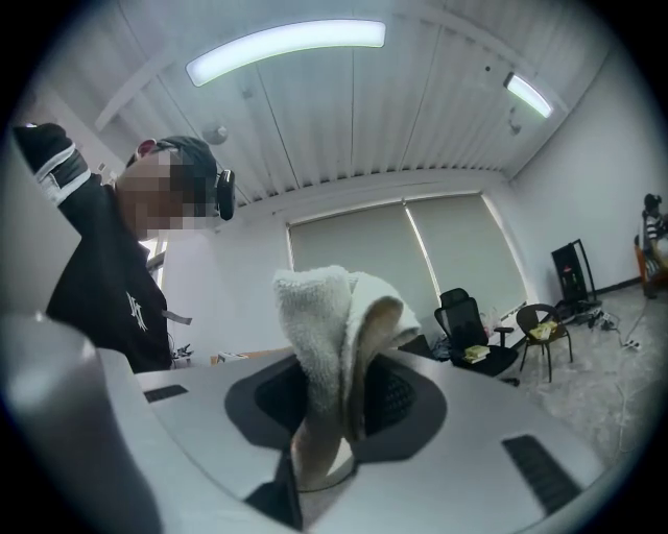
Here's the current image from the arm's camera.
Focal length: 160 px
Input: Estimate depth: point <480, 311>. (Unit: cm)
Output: 173.5 cm
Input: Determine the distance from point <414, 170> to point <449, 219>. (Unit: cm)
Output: 95.1 cm
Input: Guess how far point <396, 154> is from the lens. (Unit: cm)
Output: 178.6 cm
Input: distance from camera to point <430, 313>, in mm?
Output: 1806 mm
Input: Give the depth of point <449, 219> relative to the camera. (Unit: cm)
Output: 216.7 cm
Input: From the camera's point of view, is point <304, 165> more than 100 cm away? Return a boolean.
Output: True
